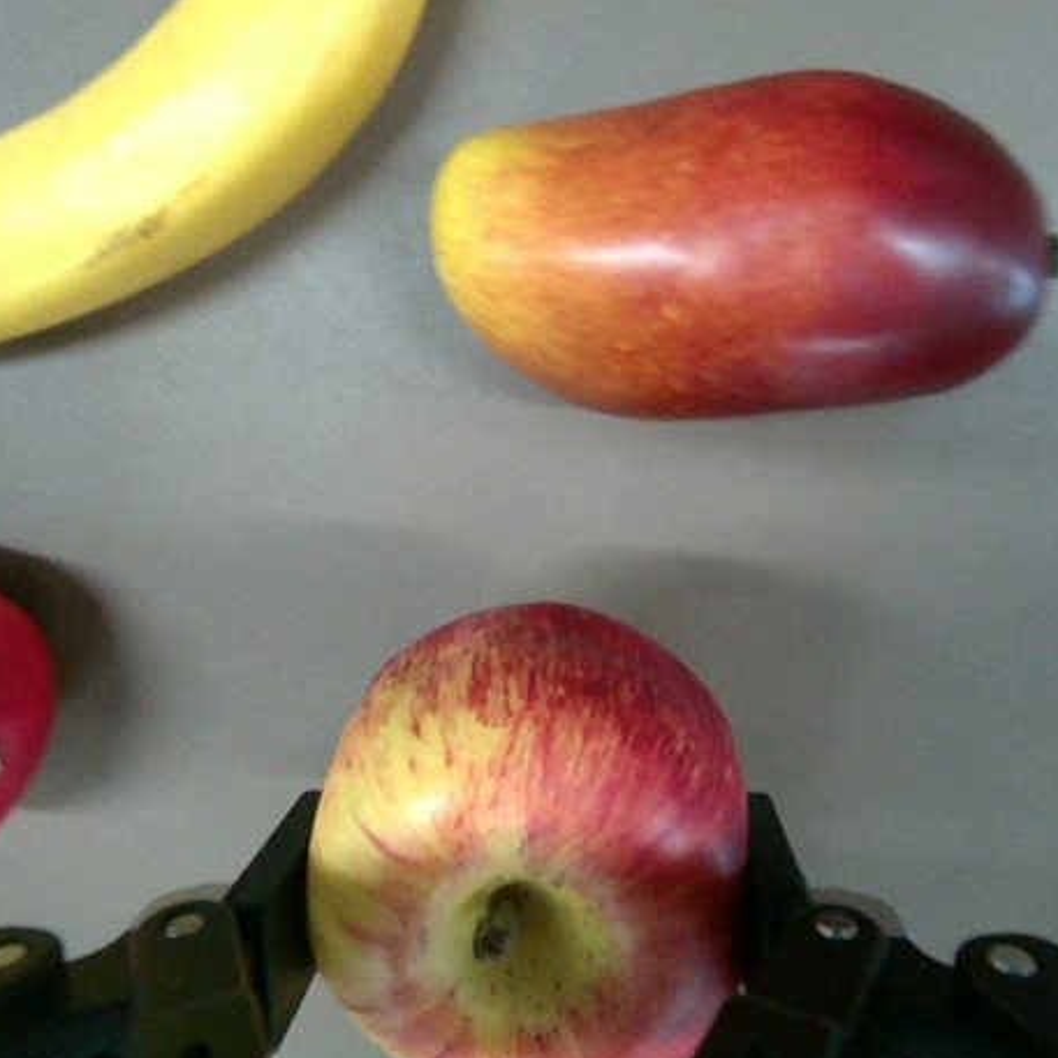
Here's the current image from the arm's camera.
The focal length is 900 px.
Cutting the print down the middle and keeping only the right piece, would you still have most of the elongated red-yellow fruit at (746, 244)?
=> Yes.
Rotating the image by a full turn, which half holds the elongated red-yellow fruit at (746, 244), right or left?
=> Right.
